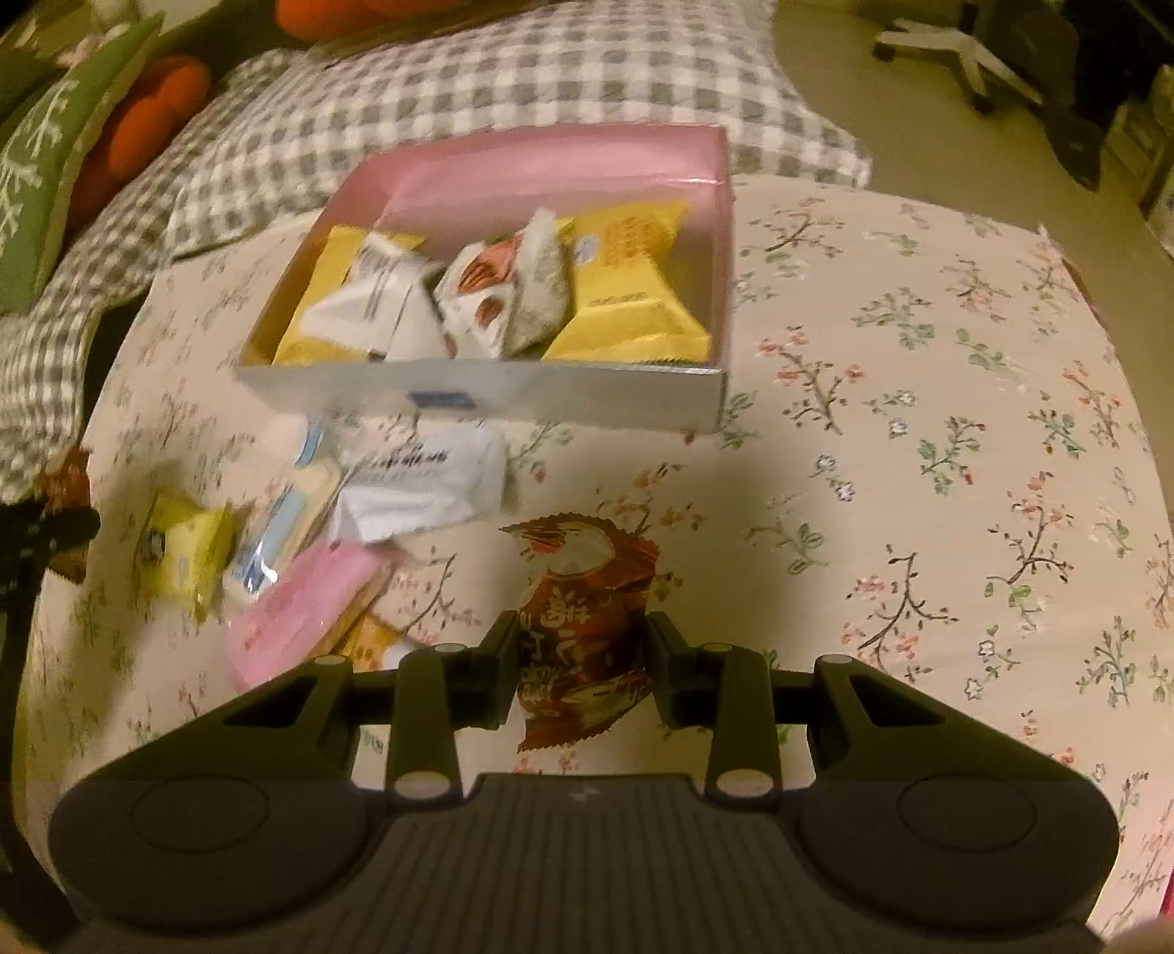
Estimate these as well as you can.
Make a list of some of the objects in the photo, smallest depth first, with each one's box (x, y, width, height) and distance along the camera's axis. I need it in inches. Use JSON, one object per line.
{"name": "pink snack packet", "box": [225, 539, 168, 151], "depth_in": 7.9}
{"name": "white snack packet", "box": [327, 423, 179, 121], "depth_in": 8.5}
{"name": "yellow snack packet", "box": [543, 201, 167, 162], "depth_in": 8.5}
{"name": "yellow snack packet", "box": [134, 490, 100, 132], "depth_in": 9.0}
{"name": "white snack packet", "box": [504, 208, 66, 148], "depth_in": 9.2}
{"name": "white snack packet", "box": [301, 233, 150, 127], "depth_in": 9.2}
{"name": "yellow snack packet", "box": [272, 225, 153, 140], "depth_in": 10.3}
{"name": "gray checkered cushion", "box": [166, 0, 703, 255], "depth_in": 11.4}

